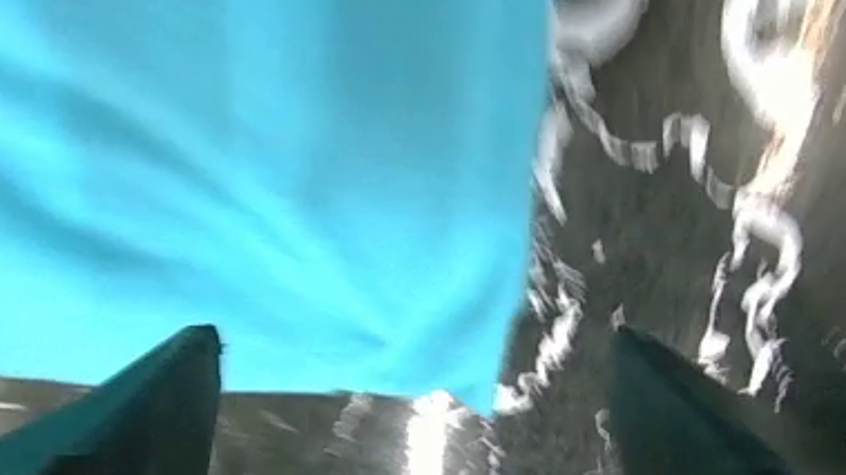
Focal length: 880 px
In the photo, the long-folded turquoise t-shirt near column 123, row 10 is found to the left of the gripper.
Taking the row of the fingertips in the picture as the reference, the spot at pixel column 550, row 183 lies above it.
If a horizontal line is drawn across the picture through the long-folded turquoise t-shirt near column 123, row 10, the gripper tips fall below it.
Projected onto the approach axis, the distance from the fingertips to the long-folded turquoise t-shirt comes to 5.0 centimeters.
